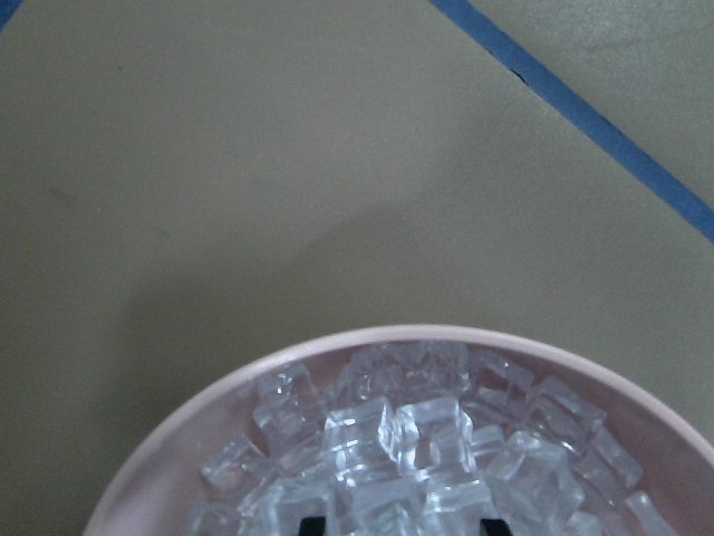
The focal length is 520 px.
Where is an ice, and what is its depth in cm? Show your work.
Pixel: (559, 415)
Edge pixels: (528, 394), (591, 437)
Span in the image = sqrt((591 - 528)^2 + (437 - 394)^2) = 76 px
Physical span ≈ 2.5 cm
Depth = focal length * physical span / span in the image = 520 * 2.5 / 76 = 17.1 cm
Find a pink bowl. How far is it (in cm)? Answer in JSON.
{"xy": [147, 499], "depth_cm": 16.7}
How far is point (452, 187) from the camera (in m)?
0.222
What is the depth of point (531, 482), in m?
0.171
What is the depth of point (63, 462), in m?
0.241
